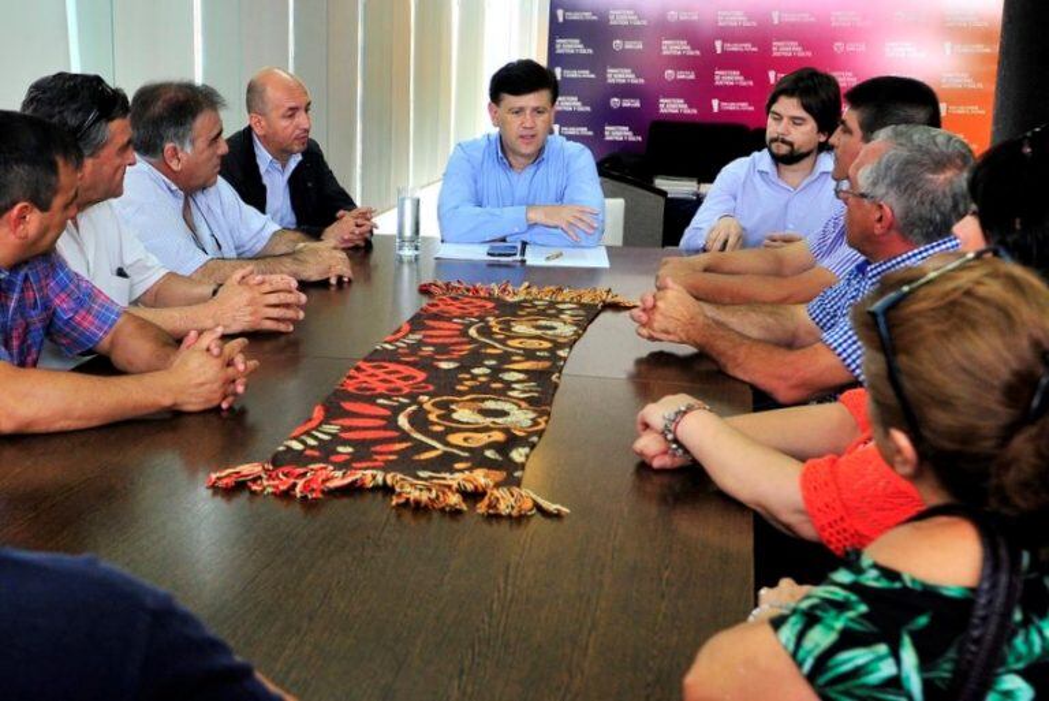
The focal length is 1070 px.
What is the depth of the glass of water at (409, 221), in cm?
350.2
